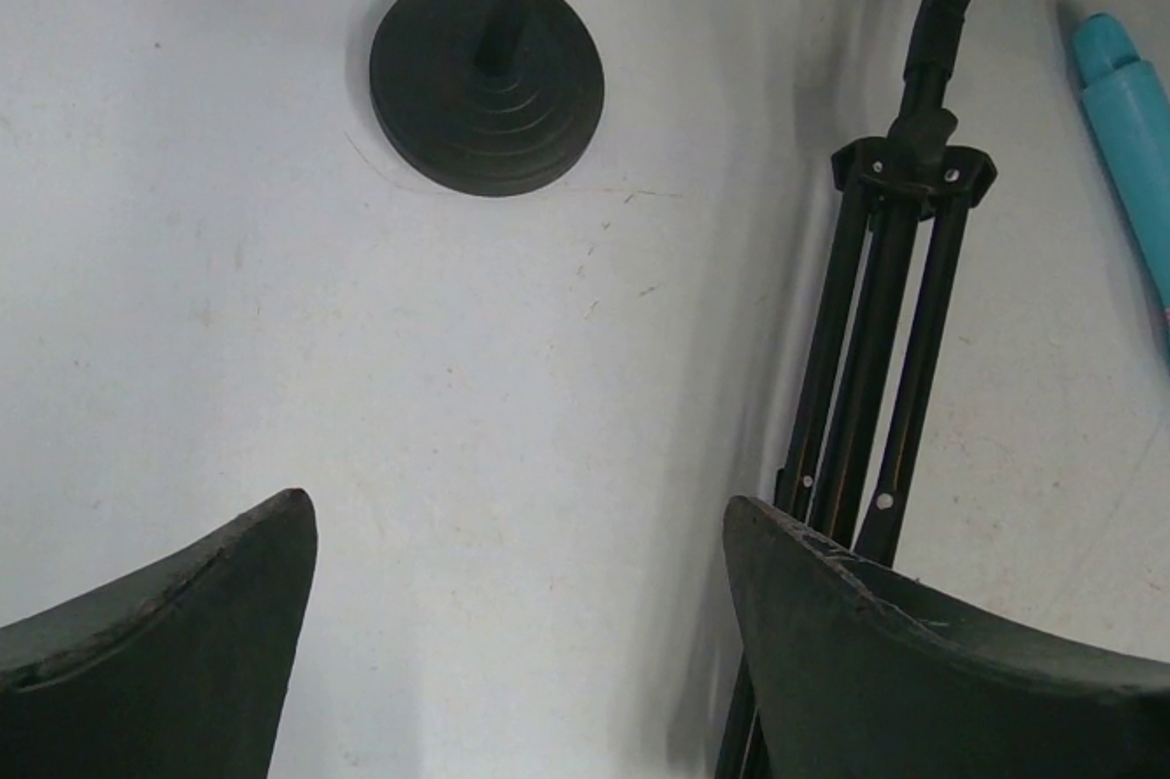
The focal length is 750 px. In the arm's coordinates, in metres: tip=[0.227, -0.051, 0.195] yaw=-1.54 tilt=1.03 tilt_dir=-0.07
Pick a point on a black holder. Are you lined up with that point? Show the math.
Black holder: pixel (486, 69)
Where the gripper would land if lowered straight down: (453, 520)
Gap right in the picture ≈ 0.011 m
Gap up in the picture ≈ 0.205 m
Picture right, in the arm's axes = (cos(yaw), sin(yaw)) = (cos(-1.54), sin(-1.54)) = (0.031, -1.000)
Picture up, in the arm's axes = (-sin(yaw), cos(yaw)) = (1.000, 0.031)
Move = gap right × picture right + gap up × picture up = 0.011 × (0.031, -1.000) + 0.205 × (1.000, 0.031) = (0.205, -0.005) m
New position = tip + move = (0.227, -0.051) + (0.205, -0.005) = (0.432, -0.056) m
Length of the move = √(0.205² + (-0.005)²) = 0.205 m
Lined up (within 0.02 m)? 0.205 ≥ 0.02, so no
